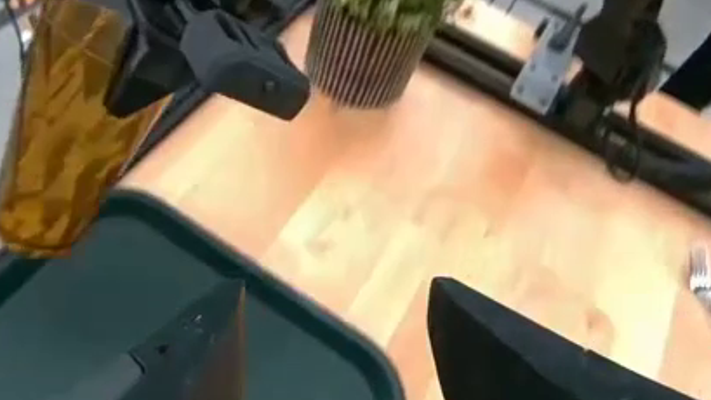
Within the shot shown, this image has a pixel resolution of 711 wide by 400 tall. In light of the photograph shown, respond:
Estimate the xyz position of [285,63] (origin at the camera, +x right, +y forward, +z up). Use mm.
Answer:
(-29, 231, 56)

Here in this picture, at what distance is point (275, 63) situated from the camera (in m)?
0.224

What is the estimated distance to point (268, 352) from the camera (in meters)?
0.475

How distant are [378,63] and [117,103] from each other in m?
0.352

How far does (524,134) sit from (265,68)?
0.536 meters

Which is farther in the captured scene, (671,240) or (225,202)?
(671,240)

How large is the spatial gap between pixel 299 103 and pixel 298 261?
31.1 cm

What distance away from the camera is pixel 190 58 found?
8.86 inches

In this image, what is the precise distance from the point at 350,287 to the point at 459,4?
29.1 centimetres

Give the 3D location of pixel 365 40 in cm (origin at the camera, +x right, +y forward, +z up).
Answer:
(0.9, 57.7, 16.2)

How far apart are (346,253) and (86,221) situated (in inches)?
10.20

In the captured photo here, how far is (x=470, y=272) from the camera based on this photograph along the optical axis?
0.576 metres

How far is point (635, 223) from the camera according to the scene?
0.666 meters

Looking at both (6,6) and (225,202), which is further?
(6,6)

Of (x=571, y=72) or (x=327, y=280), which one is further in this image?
(x=571, y=72)

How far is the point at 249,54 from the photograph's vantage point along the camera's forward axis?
216 mm

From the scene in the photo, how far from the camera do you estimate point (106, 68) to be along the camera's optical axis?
29.6cm

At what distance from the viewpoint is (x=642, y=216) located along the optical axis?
2.211ft

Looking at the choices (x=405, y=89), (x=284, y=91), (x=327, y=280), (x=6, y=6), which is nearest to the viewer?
(x=284, y=91)

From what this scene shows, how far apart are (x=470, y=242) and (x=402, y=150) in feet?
0.417

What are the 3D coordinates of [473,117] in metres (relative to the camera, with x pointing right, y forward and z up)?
(0.139, 0.696, 0.099)

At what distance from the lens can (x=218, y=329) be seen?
0.250 ft

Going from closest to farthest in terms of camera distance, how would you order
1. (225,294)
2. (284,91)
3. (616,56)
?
(225,294) < (284,91) < (616,56)
